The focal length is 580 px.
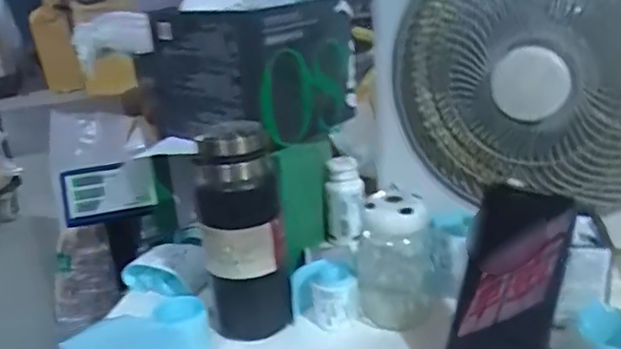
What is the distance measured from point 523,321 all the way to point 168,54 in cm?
46.5

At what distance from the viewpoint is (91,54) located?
148.4 cm

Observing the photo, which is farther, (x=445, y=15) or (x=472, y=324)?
(x=445, y=15)

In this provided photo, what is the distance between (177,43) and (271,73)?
4.58 inches

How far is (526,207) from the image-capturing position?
46.8cm

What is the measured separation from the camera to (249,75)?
598mm

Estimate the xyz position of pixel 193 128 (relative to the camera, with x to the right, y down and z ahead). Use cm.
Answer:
(-13.3, -5.2, 66.1)

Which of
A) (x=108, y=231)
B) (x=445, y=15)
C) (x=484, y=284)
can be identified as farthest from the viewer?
(x=108, y=231)

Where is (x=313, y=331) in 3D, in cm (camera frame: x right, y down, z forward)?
(0.3, 16.0, 59.0)

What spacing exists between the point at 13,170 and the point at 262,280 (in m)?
2.146

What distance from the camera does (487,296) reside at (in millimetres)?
488

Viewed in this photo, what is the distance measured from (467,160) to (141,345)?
1.374ft

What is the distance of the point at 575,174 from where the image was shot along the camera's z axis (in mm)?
620

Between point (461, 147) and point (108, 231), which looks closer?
point (461, 147)

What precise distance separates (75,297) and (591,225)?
1523mm

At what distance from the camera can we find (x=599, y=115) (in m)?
0.594

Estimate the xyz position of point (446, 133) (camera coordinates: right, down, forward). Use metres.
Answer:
(0.164, -0.049, 0.698)

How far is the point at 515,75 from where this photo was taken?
24.03 inches

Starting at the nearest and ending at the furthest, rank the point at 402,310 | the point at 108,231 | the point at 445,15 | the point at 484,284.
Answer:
the point at 484,284 < the point at 402,310 < the point at 445,15 < the point at 108,231

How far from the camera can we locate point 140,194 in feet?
4.700

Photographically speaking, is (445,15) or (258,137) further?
(445,15)

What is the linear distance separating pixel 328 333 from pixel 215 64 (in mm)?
298

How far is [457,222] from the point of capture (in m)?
0.720
